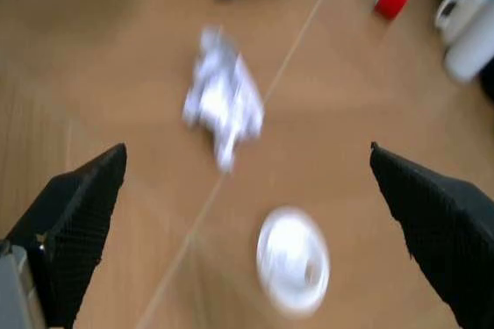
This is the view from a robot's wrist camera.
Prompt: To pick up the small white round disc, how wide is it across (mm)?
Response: 101 millimeters

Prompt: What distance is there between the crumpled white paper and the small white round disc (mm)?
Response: 181 millimeters

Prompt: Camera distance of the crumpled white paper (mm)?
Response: 375 millimeters

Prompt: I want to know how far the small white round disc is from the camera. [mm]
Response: 373 millimeters

